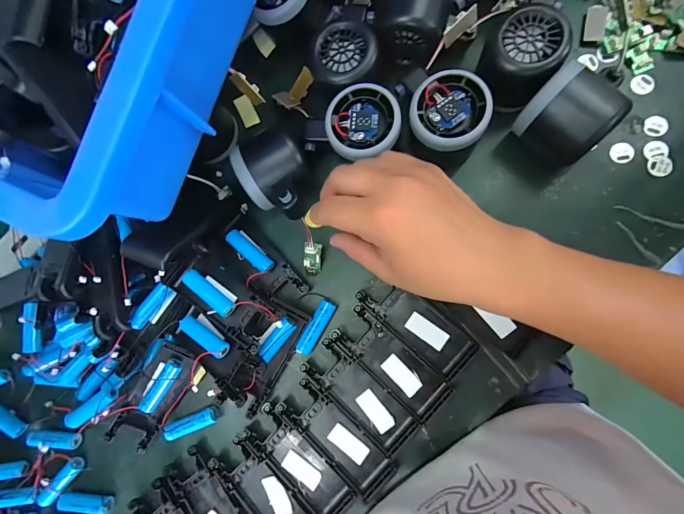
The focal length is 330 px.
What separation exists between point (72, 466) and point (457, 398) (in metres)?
0.360

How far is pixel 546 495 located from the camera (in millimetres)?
184

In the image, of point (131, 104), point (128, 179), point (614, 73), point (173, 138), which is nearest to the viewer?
point (131, 104)

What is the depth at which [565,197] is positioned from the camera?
0.891 feet

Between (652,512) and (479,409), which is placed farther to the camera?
(479,409)

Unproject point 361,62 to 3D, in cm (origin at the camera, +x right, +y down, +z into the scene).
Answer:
(1.5, -15.2, 26.1)

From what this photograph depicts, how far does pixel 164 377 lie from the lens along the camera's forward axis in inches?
11.57

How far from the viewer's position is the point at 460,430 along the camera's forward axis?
269 millimetres

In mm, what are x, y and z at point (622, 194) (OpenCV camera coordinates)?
(222, -49, 263)

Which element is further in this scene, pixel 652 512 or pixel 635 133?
pixel 635 133

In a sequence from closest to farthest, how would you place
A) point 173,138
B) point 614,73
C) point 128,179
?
point 128,179 < point 173,138 < point 614,73

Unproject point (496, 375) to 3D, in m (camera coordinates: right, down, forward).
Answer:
(0.124, 0.095, 0.269)

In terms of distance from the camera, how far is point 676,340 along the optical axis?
0.178 metres

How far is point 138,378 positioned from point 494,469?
303 millimetres

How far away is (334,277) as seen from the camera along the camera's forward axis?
303mm

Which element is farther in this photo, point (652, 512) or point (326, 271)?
point (326, 271)

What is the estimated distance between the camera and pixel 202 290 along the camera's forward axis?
0.918 ft

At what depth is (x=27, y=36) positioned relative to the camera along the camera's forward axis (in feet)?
0.626

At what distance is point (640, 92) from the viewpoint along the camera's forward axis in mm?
269

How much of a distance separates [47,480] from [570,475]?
0.439 metres

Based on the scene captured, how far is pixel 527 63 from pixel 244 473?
0.401 metres

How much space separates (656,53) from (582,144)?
4.77 inches

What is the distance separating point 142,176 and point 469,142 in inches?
8.38
